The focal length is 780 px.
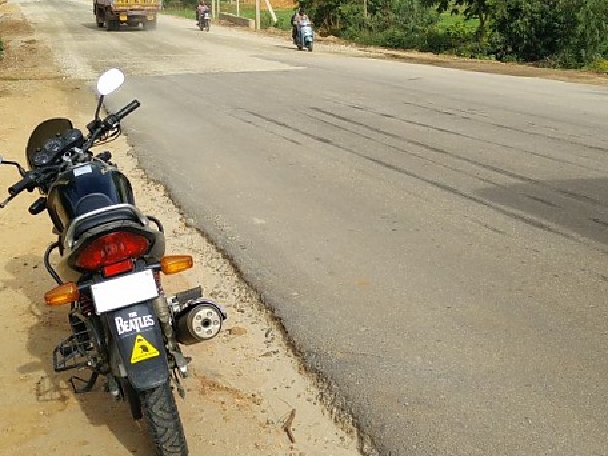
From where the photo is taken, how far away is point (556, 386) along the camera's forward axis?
13.3ft

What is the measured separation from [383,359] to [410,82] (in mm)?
13451

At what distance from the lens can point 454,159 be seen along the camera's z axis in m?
9.21

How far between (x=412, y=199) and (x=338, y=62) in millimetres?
16143

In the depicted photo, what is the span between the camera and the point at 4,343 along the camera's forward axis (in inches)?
184

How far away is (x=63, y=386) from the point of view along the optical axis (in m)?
4.20

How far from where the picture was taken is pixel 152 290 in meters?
3.37

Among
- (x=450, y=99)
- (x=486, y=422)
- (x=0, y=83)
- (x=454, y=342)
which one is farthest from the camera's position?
(x=0, y=83)

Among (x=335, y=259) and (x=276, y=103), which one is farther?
(x=276, y=103)

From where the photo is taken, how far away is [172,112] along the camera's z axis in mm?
13489

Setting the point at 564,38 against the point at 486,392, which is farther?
the point at 564,38

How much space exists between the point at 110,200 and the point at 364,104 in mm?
10520

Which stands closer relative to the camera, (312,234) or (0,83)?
(312,234)

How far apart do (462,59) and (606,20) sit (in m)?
4.71

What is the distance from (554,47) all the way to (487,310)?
20483 mm

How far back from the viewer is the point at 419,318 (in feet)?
16.2

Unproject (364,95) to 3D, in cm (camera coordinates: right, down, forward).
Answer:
(116, -255, 1500)

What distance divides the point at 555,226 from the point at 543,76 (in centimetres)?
1409

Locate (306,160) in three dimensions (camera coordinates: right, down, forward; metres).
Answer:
(0.02, -0.82, 9.44)

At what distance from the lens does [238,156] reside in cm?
985

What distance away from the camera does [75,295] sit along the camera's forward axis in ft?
11.2

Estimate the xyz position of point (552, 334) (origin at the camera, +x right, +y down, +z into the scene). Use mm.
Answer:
(1451, 618, 4648)

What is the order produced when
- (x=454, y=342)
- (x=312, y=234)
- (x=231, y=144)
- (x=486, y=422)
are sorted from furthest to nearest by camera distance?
(x=231, y=144) → (x=312, y=234) → (x=454, y=342) → (x=486, y=422)
